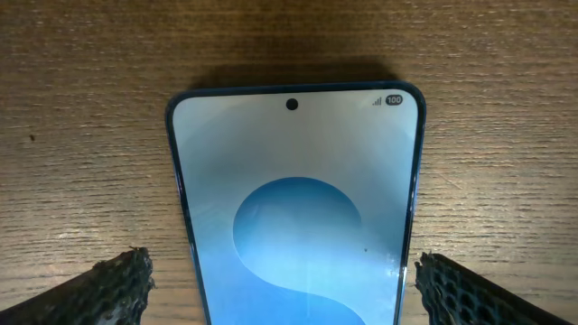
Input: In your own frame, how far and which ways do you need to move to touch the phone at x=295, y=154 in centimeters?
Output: 0.3 to the right, 3.5 up and 1.2 forward
